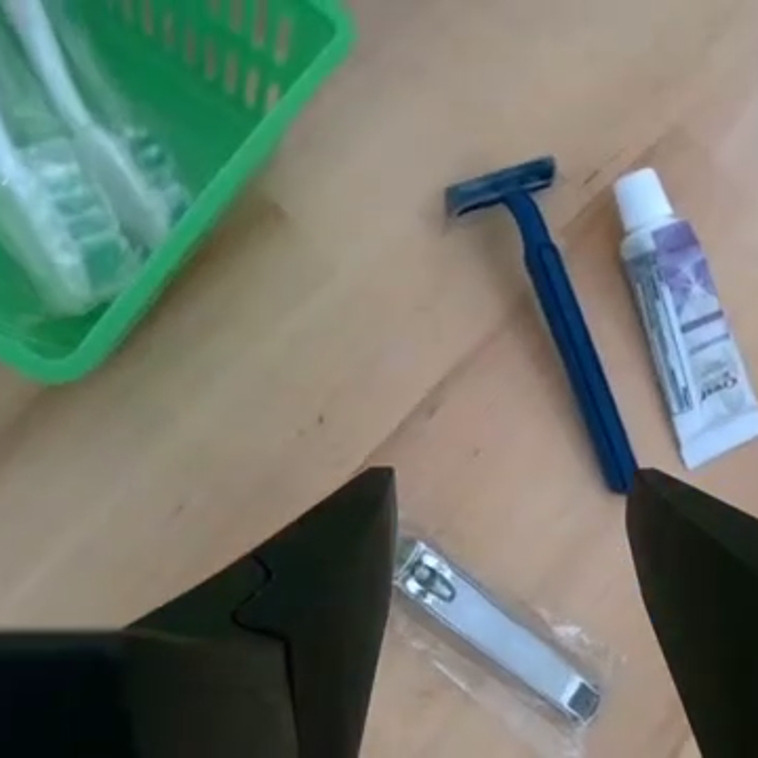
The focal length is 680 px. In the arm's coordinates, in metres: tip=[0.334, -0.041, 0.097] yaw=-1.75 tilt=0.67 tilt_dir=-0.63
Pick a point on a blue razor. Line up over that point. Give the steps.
Blue razor: at (563, 316)
Spot straight below the gripper: (378, 530)
Gap right in the picture: about 0.054 m
Gap up in the picture: about 0.066 m
Picture right, in the arm's axes = (cos(yaw), sin(yaw)) = (cos(-1.75), sin(-1.75)) = (-0.178, -0.984)
Picture up, in the arm's axes = (-sin(yaw), cos(yaw)) = (0.984, -0.178)
Move = gap right * picture right + gap up * picture up = 0.054 * (-0.178, -0.984) + 0.066 * (0.984, -0.178) = (0.055, -0.065) m
New position = tip + move = (0.334, -0.041) + (0.055, -0.065) = (0.389, -0.106) m
Distance to move = sqrt(0.055^2 + (-0.065)^2) = 0.085 m
Lined up already (within 0.02 m)? 0.085 >= 0.02, so no
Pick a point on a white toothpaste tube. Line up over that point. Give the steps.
White toothpaste tube: at (683, 346)
Spot straight below the gripper: (378, 530)
Gap right in the picture: about 0.100 m
Gap up in the picture: about 0.061 m
Picture right, in the arm's axes = (cos(yaw), sin(yaw)) = (cos(-1.75), sin(-1.75)) = (-0.178, -0.984)
Picture up, in the arm's axes = (-sin(yaw), cos(yaw)) = (0.984, -0.178)
Move = gap right * picture right + gap up * picture up = 0.100 * (-0.178, -0.984) + 0.061 * (0.984, -0.178) = (0.042, -0.109) m
New position = tip + move = (0.334, -0.041) + (0.042, -0.109) = (0.376, -0.150) m
Distance to move = sqrt(0.042^2 + (-0.109)^2) = 0.117 m
Lined up already (within 0.02 m)? 0.117 >= 0.02, so no
